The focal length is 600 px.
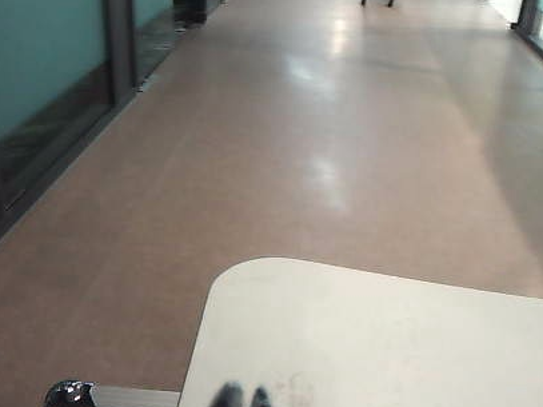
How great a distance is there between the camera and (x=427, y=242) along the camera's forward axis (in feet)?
6.11

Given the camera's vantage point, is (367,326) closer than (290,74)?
Yes

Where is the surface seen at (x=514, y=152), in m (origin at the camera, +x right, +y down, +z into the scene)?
(1.021, -0.213, 2.496)

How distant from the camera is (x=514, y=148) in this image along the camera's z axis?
252.4cm

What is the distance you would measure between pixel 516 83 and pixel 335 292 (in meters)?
3.28

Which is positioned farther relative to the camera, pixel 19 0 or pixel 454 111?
pixel 454 111

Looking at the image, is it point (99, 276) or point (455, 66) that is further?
point (455, 66)

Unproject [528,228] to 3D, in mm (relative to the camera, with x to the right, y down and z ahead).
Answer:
(847, 84, 1965)

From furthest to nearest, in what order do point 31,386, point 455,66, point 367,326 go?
point 455,66 > point 31,386 > point 367,326

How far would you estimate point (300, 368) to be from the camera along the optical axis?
0.35 m

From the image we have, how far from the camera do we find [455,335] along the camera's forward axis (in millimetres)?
374

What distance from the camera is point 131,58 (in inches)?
104.69

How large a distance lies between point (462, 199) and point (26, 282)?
4.646 ft

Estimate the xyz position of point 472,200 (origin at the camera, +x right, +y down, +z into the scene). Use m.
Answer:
(0.713, -0.009, 2.113)

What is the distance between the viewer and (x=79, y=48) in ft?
7.07

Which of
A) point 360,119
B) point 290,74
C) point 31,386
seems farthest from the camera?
point 290,74

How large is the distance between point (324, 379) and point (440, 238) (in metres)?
1.63

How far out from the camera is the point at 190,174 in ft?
7.16

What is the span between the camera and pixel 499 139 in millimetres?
2605

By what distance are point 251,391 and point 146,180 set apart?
6.081ft

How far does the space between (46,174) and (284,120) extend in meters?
1.04

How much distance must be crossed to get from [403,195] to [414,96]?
1090mm

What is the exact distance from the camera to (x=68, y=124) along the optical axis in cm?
218.2
